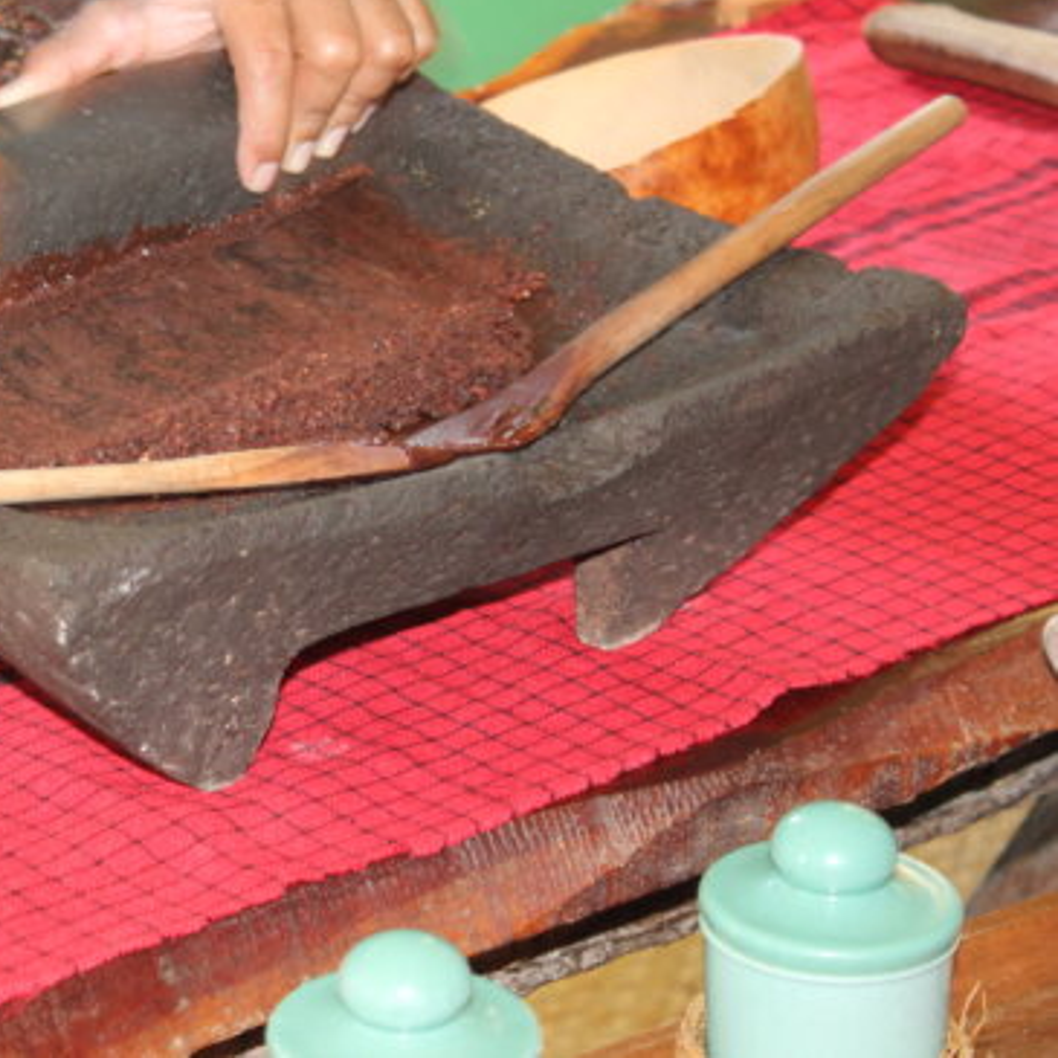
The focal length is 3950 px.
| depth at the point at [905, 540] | 4.6ft |
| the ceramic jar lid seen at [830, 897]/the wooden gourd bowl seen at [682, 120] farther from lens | the wooden gourd bowl |
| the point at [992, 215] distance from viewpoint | 5.5ft |
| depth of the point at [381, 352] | 4.5ft |
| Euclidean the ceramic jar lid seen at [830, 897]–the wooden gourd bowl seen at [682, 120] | 2.2ft |
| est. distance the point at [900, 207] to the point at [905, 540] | 1.1ft |
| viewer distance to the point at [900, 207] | 5.6ft |
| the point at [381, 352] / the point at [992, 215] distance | 1.4ft |
